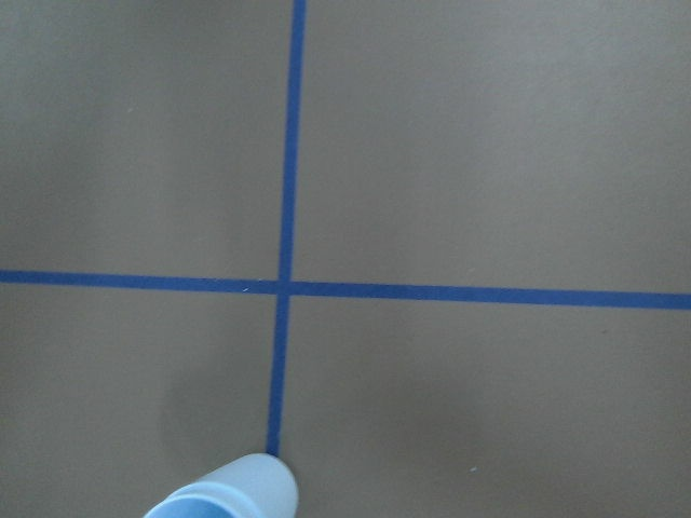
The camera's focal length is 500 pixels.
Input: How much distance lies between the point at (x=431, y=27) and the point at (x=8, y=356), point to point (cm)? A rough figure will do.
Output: 41 centimetres
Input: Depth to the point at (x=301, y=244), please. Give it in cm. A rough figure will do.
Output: 36 centimetres
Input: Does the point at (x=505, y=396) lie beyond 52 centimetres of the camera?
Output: No
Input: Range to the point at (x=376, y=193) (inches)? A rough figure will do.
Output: 14 inches
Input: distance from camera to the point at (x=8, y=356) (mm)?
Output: 392 millimetres
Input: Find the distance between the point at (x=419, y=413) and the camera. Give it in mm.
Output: 338 millimetres
